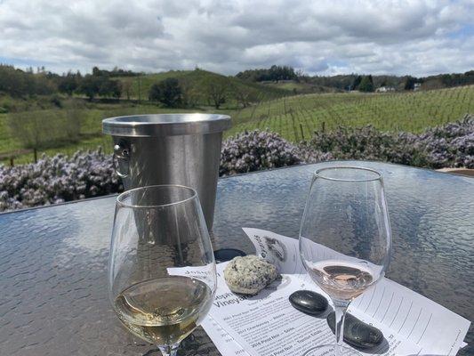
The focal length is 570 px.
the speckled white stone measured width - 7.5 centimetres
distance camera to the stainless steel ice bucket - 85.8 centimetres
